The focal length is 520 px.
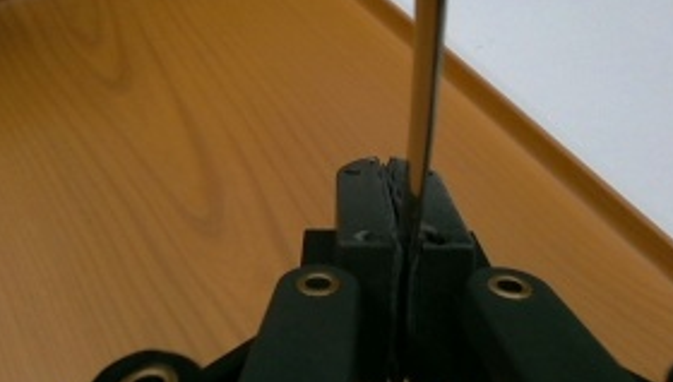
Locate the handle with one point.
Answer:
[429, 42]

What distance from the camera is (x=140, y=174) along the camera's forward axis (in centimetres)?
23.9

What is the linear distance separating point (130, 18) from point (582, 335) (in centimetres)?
29.9

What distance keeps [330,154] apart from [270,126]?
0.034 meters

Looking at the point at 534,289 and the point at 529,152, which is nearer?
the point at 534,289

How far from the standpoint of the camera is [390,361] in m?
0.082

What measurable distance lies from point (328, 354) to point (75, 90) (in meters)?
0.256

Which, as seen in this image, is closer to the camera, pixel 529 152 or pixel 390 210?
pixel 390 210

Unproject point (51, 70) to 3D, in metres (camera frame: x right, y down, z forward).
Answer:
(-0.152, -0.064, 0.273)

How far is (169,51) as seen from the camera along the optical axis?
0.917ft

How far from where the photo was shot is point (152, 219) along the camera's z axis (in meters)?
0.226

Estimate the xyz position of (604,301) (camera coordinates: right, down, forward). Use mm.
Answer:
(104, 43, 206)

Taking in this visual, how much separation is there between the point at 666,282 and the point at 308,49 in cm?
19.7

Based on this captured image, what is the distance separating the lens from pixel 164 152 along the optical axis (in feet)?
0.803

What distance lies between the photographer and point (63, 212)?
0.750ft

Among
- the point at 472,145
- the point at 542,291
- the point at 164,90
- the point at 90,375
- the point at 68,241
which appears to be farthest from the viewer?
the point at 164,90

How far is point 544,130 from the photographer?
23.7 centimetres

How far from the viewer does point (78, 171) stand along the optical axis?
0.786 feet
